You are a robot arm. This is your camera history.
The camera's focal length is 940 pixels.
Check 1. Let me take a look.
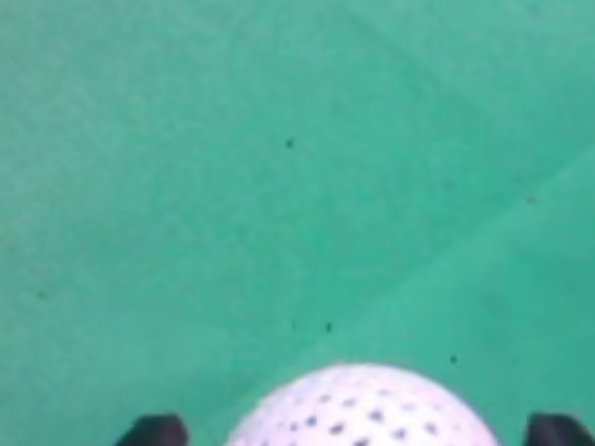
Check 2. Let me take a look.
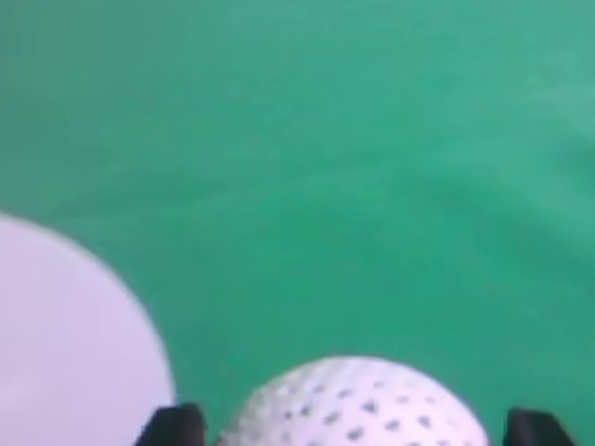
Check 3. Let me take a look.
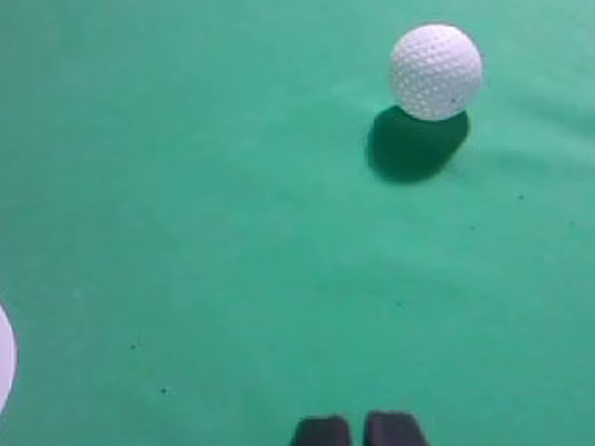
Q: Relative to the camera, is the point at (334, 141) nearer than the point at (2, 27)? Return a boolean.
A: true
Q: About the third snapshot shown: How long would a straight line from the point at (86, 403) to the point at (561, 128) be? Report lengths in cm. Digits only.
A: 21.7
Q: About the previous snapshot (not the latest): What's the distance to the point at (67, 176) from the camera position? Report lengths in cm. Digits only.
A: 26.3
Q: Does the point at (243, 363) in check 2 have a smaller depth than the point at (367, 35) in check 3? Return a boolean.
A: true
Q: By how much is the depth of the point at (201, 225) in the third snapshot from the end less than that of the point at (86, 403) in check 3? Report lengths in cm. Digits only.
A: 19.7
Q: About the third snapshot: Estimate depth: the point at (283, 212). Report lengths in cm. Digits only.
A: 38.2
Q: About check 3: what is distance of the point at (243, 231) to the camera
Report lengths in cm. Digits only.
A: 37.9
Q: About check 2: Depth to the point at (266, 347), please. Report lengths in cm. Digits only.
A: 26.3
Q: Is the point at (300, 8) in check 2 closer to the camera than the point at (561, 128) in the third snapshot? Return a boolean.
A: true
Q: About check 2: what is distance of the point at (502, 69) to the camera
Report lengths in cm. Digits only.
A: 26.0
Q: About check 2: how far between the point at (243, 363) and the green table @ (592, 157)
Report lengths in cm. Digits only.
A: 11.4
